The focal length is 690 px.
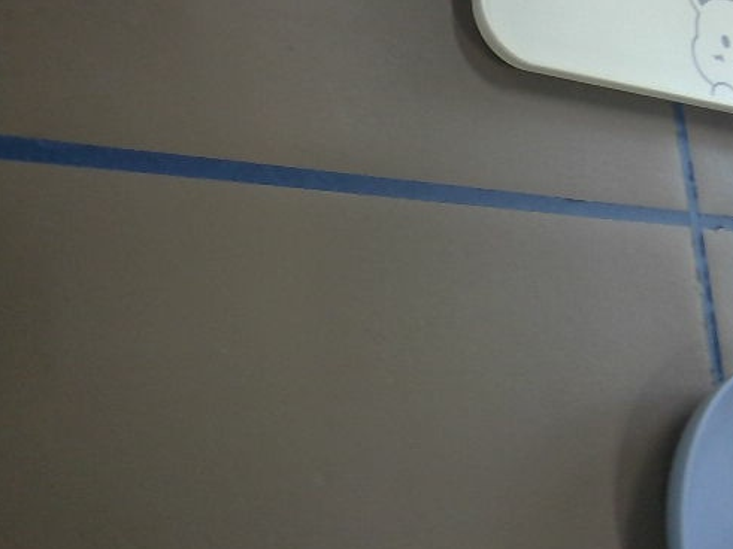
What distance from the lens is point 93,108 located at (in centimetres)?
28.6

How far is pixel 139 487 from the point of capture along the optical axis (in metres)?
0.27

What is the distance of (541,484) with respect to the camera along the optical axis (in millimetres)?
355

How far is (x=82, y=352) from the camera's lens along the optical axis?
0.27m

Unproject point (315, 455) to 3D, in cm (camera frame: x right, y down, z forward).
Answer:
(-2.2, 7.9, 30.5)

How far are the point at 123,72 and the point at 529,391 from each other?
248 mm

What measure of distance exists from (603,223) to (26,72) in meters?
0.31

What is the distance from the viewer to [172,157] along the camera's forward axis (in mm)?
298

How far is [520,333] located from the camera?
14.38 inches

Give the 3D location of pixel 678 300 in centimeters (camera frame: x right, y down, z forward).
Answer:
(18.7, 1.6, 42.1)

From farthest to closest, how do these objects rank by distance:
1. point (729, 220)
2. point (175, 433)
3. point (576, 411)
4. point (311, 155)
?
point (729, 220) > point (576, 411) > point (311, 155) > point (175, 433)

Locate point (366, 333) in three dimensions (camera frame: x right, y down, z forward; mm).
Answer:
(0, 28, 326)

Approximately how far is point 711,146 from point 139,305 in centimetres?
37.8

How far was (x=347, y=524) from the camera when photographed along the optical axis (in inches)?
12.07

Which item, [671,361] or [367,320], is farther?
[671,361]

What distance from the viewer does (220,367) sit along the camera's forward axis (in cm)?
29.3

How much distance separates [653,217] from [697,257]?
0.04m

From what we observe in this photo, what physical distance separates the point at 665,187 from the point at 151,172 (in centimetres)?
31.0

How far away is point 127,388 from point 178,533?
0.06 meters

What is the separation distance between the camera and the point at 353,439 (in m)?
0.31

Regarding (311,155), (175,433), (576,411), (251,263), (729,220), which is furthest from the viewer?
(729,220)

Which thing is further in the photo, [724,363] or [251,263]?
[724,363]

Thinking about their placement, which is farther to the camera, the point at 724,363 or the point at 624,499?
the point at 724,363
